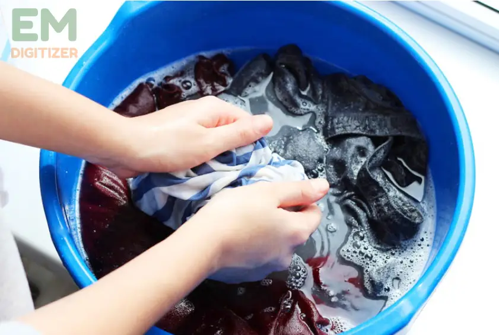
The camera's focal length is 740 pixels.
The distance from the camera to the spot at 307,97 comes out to 80.7 cm.
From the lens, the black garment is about 75.8 cm away.
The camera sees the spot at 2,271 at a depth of 60.0 cm.
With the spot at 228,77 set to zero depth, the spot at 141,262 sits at -27.6 cm.
